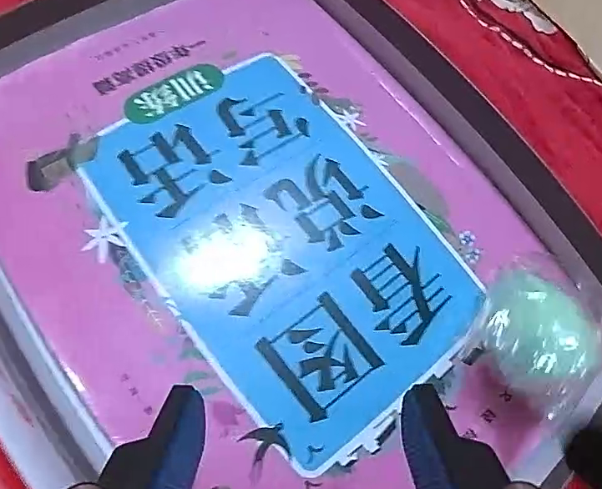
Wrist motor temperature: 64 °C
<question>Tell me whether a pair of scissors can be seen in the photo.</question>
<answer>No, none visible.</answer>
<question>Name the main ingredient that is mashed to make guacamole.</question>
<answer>Avocado</answer>
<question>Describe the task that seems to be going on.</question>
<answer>The gripper seems to be moving a pale green, plastic-wrapped item or the pink book near it, though it isn't clear which.</answer>
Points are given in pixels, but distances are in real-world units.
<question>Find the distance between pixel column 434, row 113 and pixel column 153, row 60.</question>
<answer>~14.6 cm</answer>
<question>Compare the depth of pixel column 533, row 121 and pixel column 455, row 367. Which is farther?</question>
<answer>Pixel column 533, row 121</answer>
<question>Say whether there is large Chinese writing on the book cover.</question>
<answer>Yes, large dark Chinese characters are printed on it.</answer>
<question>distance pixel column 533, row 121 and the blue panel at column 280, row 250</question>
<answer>~16.9 cm</answer>
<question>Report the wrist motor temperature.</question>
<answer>64 °C</answer>
